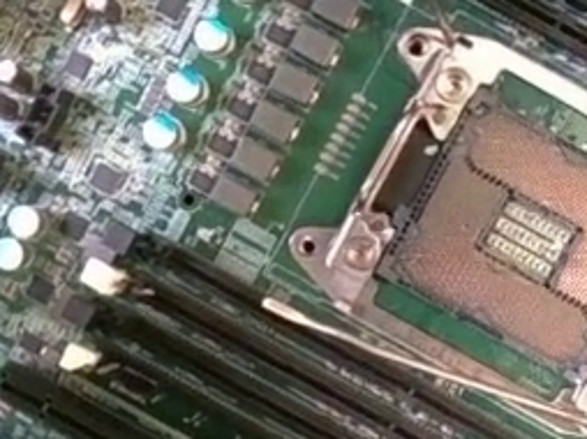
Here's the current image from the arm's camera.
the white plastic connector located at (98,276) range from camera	21.6 centimetres
